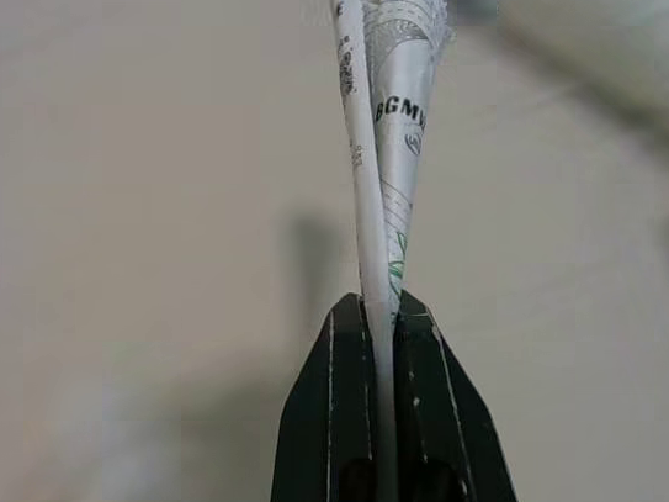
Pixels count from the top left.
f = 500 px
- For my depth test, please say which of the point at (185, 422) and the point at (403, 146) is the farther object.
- the point at (185, 422)
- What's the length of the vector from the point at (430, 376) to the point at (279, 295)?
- 0.181m
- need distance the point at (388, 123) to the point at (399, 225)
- 0.026m
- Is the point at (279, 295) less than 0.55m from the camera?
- yes
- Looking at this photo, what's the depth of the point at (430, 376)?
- 0.075m
